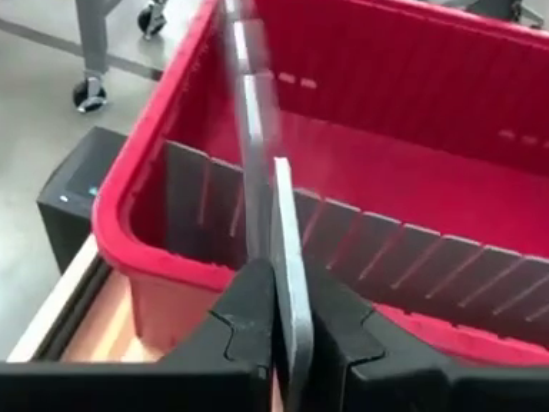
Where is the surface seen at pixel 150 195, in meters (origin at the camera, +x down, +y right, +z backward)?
(-0.008, -0.087, -0.319)

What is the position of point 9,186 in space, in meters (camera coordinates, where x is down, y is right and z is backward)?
(-0.062, -0.851, -1.411)

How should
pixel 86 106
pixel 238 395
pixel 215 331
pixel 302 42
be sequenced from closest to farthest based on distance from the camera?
pixel 238 395
pixel 215 331
pixel 302 42
pixel 86 106

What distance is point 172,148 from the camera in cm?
32.5

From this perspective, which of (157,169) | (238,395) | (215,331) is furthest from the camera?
(157,169)

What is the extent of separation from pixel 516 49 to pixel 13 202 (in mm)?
1382

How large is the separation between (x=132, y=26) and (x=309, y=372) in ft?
7.25

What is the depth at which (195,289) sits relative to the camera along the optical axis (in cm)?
27.0

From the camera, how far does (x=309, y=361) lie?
0.07m

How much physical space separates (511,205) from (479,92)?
16.1cm

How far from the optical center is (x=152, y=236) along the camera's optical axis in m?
0.35

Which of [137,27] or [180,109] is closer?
[180,109]

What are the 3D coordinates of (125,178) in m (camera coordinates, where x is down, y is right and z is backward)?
(-0.018, -0.096, -0.290)

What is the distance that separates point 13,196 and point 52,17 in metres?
1.00

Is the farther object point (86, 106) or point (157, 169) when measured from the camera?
point (86, 106)

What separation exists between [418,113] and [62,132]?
1.34 meters

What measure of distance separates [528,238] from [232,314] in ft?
2.11

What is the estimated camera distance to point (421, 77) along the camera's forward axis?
603mm

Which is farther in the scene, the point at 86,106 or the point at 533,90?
the point at 86,106

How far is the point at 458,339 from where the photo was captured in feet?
0.99

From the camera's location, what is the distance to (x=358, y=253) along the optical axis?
1.286ft

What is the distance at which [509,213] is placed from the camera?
25.28 inches

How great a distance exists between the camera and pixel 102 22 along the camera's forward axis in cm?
144.3
